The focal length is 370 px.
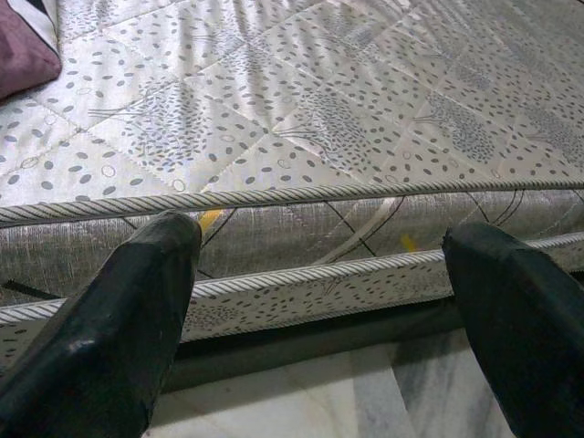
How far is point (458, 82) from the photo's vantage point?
47.3cm

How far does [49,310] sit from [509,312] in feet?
0.960

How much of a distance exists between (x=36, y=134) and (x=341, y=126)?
25.0cm

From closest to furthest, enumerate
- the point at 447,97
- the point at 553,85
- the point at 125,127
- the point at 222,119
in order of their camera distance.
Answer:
the point at 125,127
the point at 222,119
the point at 447,97
the point at 553,85

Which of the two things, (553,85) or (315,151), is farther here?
(553,85)

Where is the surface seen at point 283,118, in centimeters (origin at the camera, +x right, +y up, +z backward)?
(-0.9, 9.0, -34.7)

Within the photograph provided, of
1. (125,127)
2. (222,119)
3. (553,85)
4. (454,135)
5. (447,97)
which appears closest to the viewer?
(125,127)

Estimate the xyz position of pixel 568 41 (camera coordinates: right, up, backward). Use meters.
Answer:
(0.499, 0.314, -0.679)

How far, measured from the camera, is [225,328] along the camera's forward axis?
37.8 centimetres

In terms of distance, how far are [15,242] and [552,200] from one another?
477 millimetres

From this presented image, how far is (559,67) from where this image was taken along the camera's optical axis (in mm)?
593

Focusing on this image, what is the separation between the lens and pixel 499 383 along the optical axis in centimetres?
7.6

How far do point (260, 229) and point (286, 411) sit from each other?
0.434 metres

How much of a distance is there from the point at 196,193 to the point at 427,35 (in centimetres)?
44.5

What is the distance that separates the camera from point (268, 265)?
30.9cm

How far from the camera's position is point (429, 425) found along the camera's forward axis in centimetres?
66.5

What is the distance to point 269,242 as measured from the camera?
0.294 meters

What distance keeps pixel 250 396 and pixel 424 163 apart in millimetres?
454

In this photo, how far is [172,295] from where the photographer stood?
0.077 metres

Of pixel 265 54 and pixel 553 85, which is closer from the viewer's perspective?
pixel 265 54

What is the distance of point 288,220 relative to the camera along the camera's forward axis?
0.959 feet

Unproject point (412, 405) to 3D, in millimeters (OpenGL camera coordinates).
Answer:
(216, -345, -673)

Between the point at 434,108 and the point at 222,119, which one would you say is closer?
the point at 222,119
